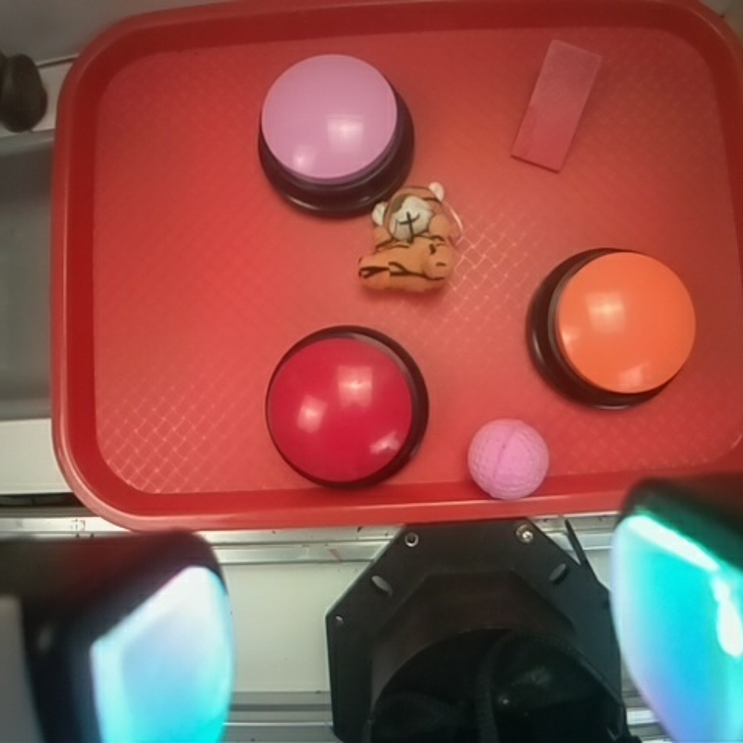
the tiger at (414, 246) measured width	4.8 centimeters
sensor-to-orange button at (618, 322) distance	24.3 centimeters
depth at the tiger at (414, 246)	25.2 centimeters
